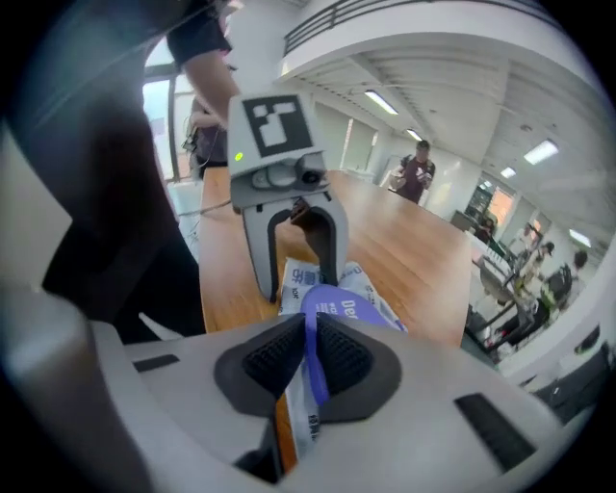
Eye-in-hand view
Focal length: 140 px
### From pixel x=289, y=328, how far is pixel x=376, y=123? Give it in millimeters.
7146 millimeters

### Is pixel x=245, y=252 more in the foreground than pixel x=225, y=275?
no

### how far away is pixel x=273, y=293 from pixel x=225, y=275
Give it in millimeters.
78 millimeters

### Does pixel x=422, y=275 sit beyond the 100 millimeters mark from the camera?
yes

